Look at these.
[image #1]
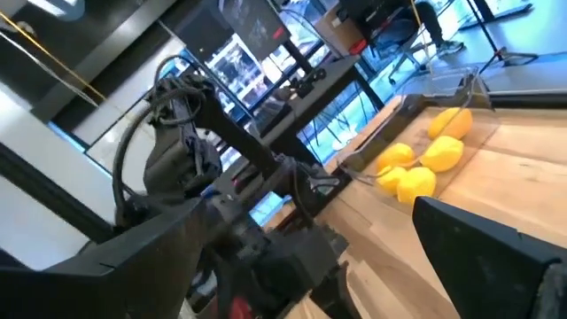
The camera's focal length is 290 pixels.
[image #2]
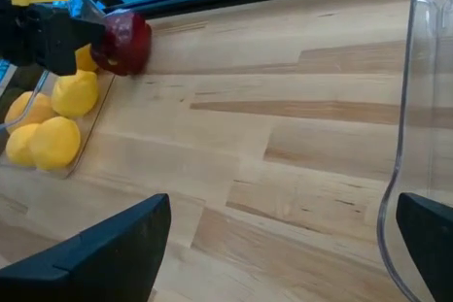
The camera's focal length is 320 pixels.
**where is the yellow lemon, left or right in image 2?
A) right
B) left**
B

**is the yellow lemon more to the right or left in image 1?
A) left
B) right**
B

